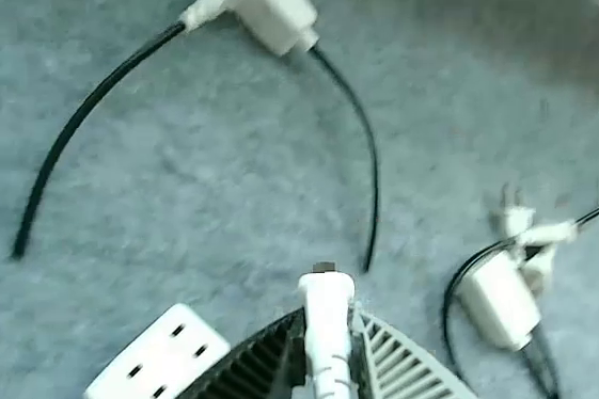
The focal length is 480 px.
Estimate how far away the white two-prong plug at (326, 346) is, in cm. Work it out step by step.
True size ≈ 1.1 cm
Endpoints: (306, 349), (350, 344)
Apparent size = √((350 - 306)² + (349 - 344)²) = 44 px
Distance = focal length · true size / apparent size = 480 · 1.1 / 44 = 12.0 cm
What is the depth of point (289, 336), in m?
0.118
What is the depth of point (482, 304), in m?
0.265
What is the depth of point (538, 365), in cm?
29.1
